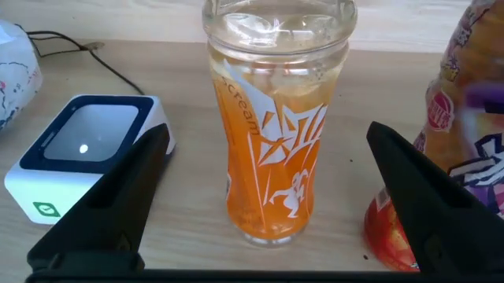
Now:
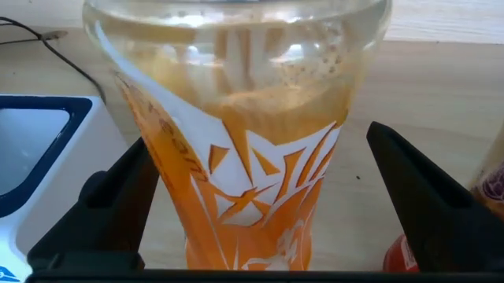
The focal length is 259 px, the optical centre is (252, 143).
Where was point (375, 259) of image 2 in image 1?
[358, 216]
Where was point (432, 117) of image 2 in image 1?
[413, 115]
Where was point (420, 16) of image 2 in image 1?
[408, 30]
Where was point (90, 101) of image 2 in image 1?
[151, 99]
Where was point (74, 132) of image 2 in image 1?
[144, 121]
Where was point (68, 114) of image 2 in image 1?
[137, 109]
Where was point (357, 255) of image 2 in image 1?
[346, 213]
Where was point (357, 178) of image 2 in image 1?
[351, 161]
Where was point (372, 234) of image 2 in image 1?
[358, 199]
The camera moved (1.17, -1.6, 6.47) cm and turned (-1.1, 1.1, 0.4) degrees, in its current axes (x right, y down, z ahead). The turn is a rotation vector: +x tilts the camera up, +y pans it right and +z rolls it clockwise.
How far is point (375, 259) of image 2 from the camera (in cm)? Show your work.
In image 1: (358, 216)
Lens distortion: small
Corrected for the turn = (358, 216) rotated by (1.1, -1.1, -0.4) degrees = (352, 209)
Shift in y = 209 − 259 = -50 px
Pixels from centre = 209 − 143 = 66 px
Depth = (focal length × move down − pixels from centre × move ahead) ÷ shift = (259 × (-1.6) − 66 × 6.47) ÷ (-50) = (-414.4 − 427.02) ÷ (-50) = -841.42 ÷ (-50) = 16.8 cm
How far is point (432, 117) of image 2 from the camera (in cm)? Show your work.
In image 1: (413, 115)
Lens distortion: small
Corrected for the turn = (413, 115) rotated by (1.1, -1.1, -0.4) degrees = (406, 109)
Shift in x = 406 − 432 = -26 px
Pixels from centre = 406 − 252 = 154 px
Depth = (focal length × move right − pixels from centre × move ahead) ÷ shift = (259 × 1.17 − 154 × 6.47) ÷ (-26) = (303.03 − 996.38) ÷ (-26) = -693.35 ÷ (-26) = 26.7 cm
